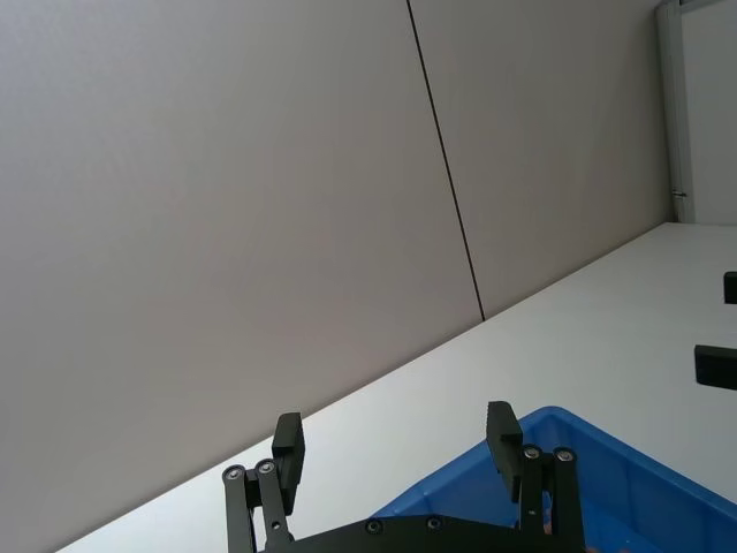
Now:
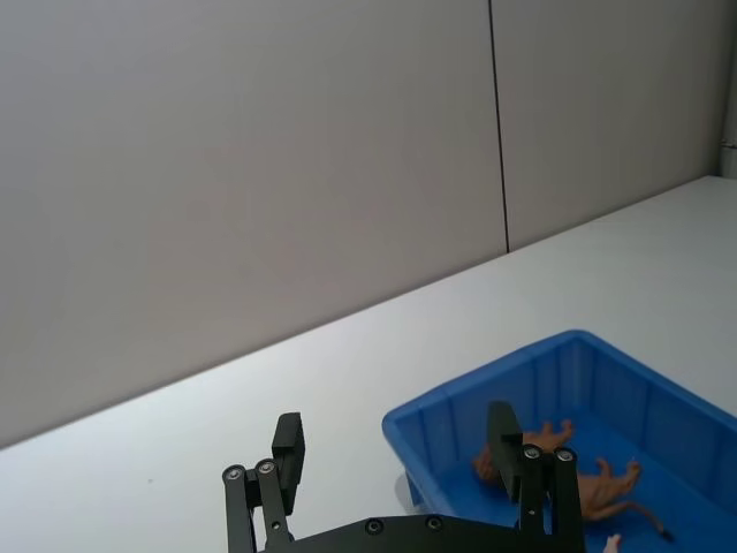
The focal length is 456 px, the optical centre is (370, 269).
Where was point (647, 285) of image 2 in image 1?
[621, 342]
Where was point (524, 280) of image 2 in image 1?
[501, 349]
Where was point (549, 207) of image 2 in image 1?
[518, 272]
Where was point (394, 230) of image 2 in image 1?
[365, 314]
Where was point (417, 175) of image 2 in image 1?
[382, 258]
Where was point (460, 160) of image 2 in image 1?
[422, 238]
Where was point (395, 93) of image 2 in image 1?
[351, 184]
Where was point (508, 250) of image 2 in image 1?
[483, 317]
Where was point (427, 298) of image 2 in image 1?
[406, 379]
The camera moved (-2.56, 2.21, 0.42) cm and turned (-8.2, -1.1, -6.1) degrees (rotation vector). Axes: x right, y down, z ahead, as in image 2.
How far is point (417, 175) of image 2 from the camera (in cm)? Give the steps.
Match in image 1: (382, 258)
Lens distortion: small
Without the rotation = (382, 258) rotated by (8.2, 1.1, 6.1) degrees = (396, 194)
Disparity in x = 396 - 417 = -21 px
Pixels from centre = 396 - 370 = 26 px
Depth = (focal length * move right - pixels from centre * move ahead) / disparity = (456 * (-2.56) - 26 * 0.42) / (-21) = (-1167.36 - 10.92) / (-21) = -1178.28 / (-21) = 56.1 cm
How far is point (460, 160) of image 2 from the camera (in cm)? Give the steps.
Match in image 1: (422, 238)
Lens distortion: small
Without the rotation = (422, 238) rotated by (8.2, 1.1, 6.1) degrees = (439, 178)
Disparity in x = 439 - 460 = -21 px
Pixels from centre = 439 - 370 = 69 px
Depth = (focal length * move right - pixels from centre * move ahead) / disparity = (456 * (-2.56) - 69 * 0.42) / (-21) = (-1167.36 - 28.98) / (-21) = -1196.34 / (-21) = 57.0 cm
